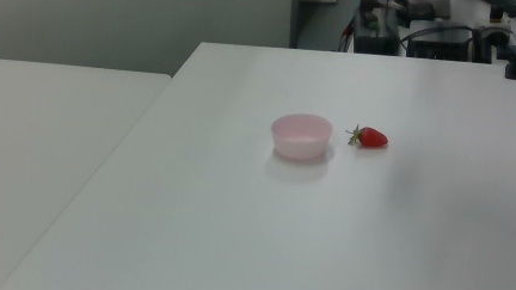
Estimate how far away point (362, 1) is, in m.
1.173
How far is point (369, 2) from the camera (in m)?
1.171
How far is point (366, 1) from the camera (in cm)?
117.1
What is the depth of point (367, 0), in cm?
117.0
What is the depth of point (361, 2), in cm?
118.2
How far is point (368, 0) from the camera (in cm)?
116.9
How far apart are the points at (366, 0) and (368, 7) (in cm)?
1.3
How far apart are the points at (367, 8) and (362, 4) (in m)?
0.011
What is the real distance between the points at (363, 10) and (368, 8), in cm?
1.1
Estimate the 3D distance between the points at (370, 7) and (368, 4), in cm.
1.2
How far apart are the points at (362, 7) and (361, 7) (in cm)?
0.7
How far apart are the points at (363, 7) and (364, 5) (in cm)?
0.4
